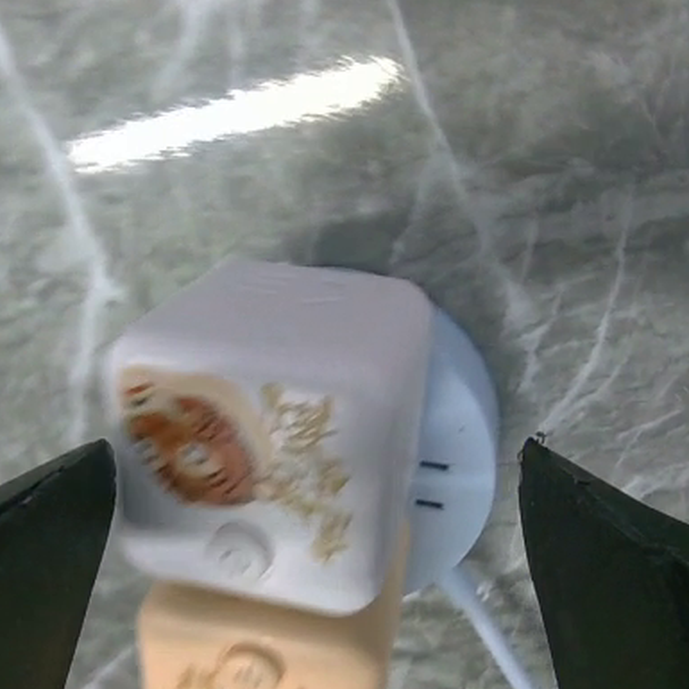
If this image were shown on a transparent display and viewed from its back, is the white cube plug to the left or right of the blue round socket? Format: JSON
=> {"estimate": "right"}
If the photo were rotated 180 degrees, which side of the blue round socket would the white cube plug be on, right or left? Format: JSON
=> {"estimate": "right"}
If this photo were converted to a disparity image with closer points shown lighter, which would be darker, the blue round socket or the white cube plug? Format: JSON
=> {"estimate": "the blue round socket"}
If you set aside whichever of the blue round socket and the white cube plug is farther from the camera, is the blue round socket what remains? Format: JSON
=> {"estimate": "no"}
